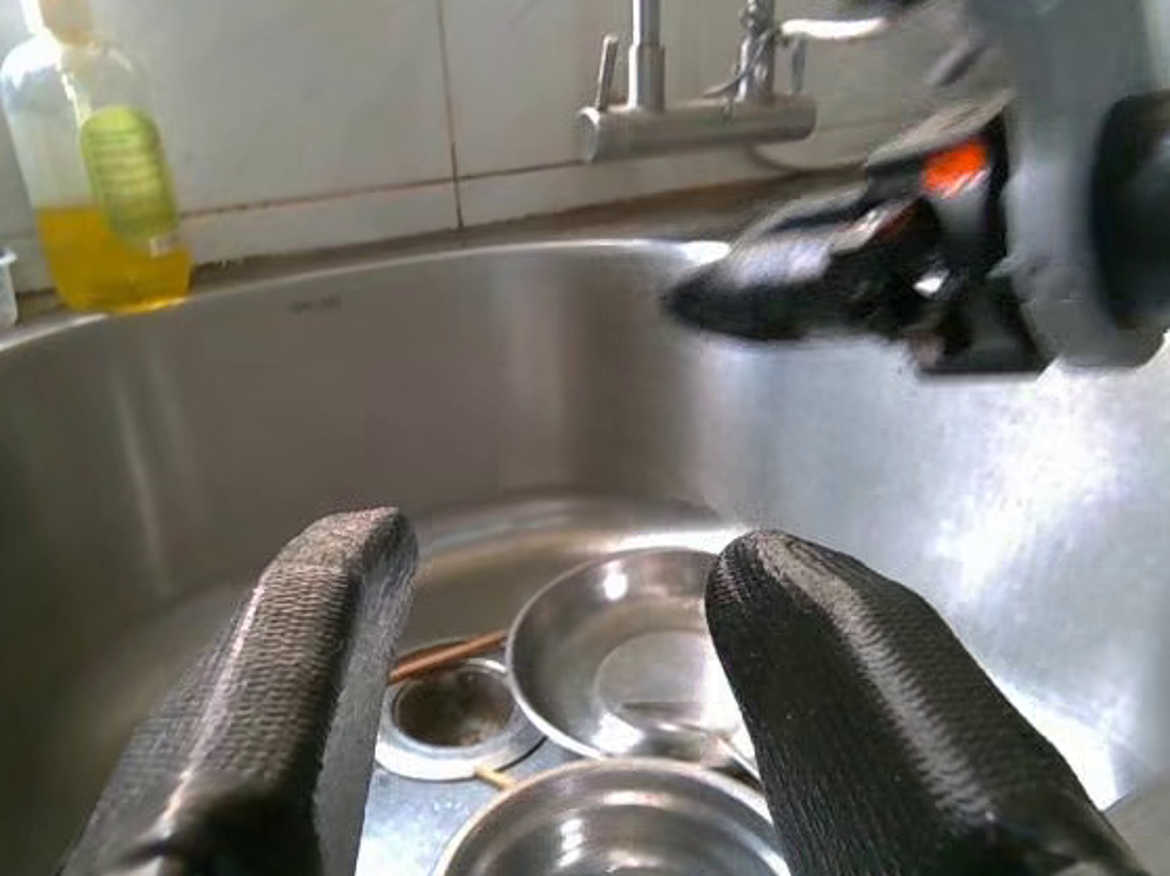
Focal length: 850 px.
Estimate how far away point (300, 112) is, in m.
0.52
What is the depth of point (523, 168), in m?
0.59
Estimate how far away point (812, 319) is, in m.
0.22
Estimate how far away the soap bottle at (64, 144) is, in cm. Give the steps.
Actual size ≈ 7.0 cm
Opposite edges: (17, 158), (152, 119)
Size in the image = √((152 − 17)² + (158 − 119)²) = 141 px
Depth = focal length × actual size ÷ size in the image = 850 × 7.0 ÷ 141 = 42.2 cm
